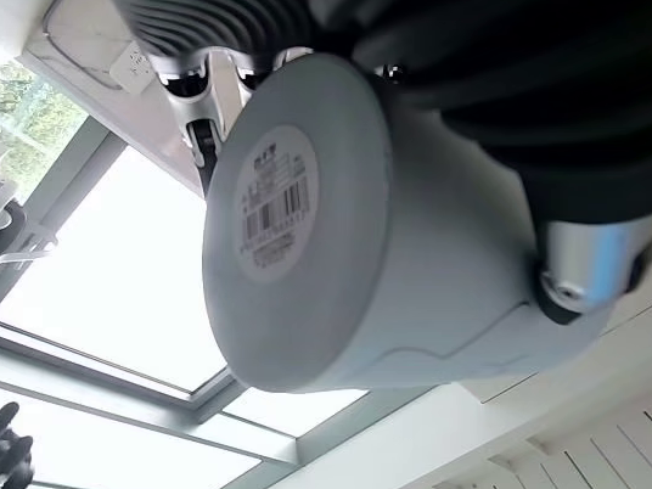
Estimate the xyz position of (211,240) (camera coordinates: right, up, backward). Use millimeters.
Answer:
(-33, 1, -109)

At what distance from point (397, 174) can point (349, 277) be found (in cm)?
2.1

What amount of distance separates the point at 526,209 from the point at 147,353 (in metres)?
2.179

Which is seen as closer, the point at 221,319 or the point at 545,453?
the point at 221,319

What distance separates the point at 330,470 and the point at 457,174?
276.2cm

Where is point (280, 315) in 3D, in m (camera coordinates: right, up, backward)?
(-0.010, -0.016, -0.083)

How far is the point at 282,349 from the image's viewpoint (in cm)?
8.0

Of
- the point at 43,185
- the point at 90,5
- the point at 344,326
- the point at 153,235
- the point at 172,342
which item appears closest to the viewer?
the point at 344,326

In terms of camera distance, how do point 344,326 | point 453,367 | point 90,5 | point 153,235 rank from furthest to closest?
1. point 153,235
2. point 90,5
3. point 453,367
4. point 344,326

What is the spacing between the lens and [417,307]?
0.075 meters

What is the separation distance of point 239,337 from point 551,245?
0.075 metres

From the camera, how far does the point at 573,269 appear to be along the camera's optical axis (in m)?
0.084

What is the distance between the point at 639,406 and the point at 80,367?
2.865 m

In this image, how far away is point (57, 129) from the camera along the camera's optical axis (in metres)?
1.254

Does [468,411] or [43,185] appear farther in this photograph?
[468,411]

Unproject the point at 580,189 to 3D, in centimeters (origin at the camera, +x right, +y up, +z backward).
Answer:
(4.3, 0.9, -6.6)

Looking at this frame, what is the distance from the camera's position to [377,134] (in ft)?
0.235

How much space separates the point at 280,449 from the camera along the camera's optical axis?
2.540 meters

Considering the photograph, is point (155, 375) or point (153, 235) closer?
point (153, 235)

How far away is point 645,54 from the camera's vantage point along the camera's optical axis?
0.048 meters

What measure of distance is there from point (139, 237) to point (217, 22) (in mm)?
1624

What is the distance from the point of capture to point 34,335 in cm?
175.3

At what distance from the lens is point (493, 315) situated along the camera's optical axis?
91mm
